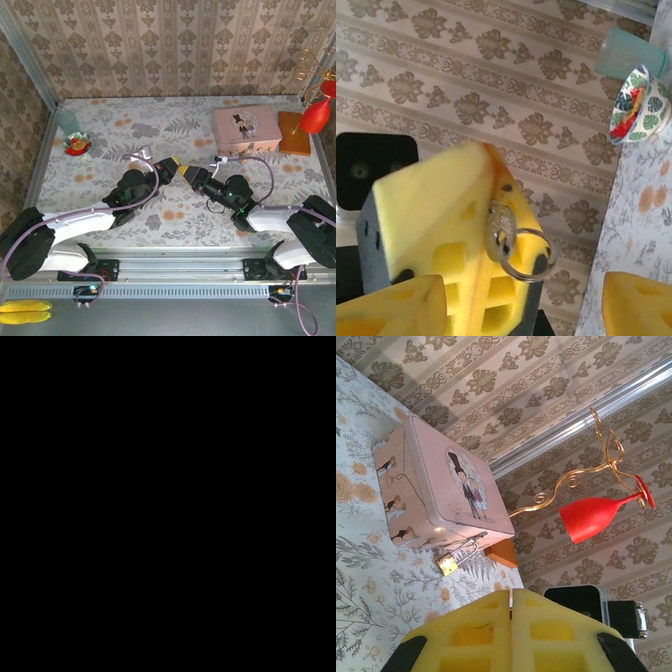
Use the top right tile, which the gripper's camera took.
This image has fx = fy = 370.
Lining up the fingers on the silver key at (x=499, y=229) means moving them 0.3 inches left and 0.4 inches up.
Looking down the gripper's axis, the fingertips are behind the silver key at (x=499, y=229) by 0.4 inches.
